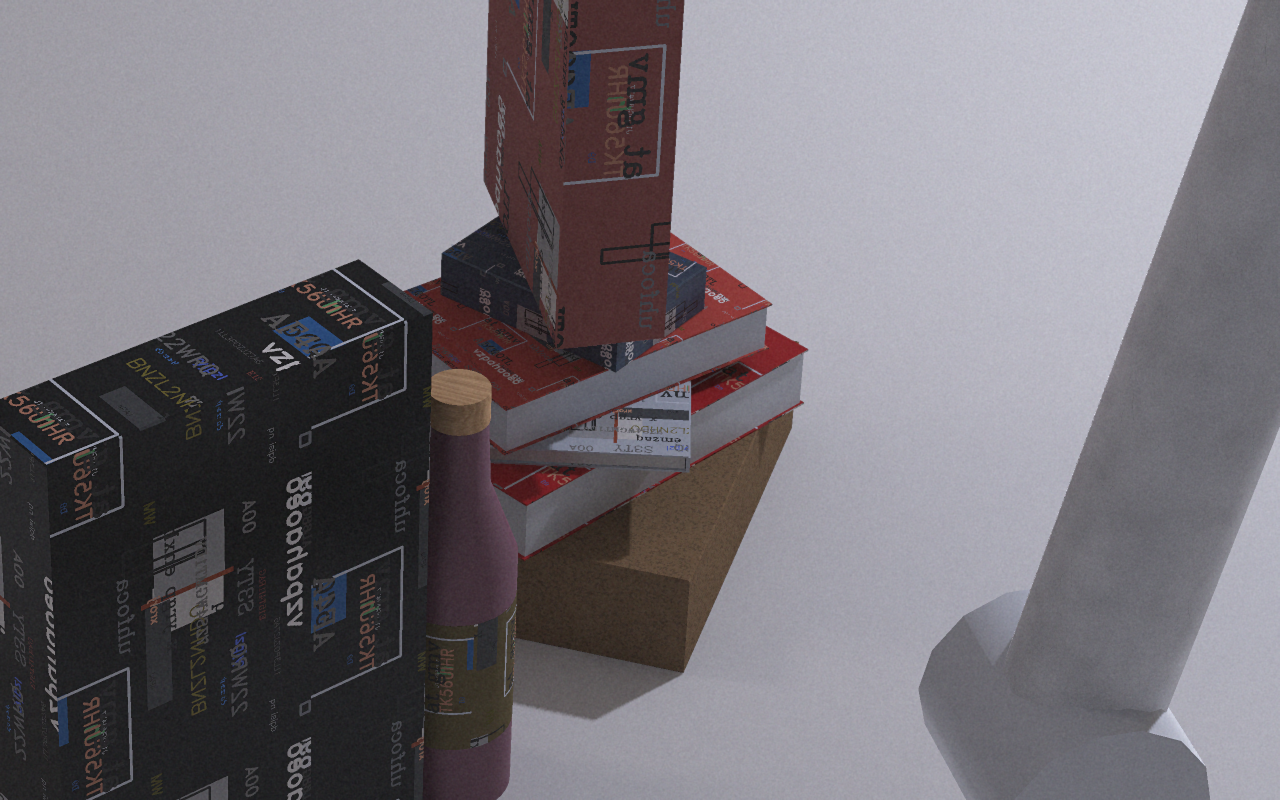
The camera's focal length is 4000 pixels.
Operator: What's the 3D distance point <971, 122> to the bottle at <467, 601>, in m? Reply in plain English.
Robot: Just about 0.8m.
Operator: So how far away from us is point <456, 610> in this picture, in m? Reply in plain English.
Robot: I'd say 1.9m.
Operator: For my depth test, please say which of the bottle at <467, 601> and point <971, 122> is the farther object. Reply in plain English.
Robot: Point <971, 122> is the more distant one.
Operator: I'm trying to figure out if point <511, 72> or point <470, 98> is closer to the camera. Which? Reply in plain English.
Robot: point <511, 72>
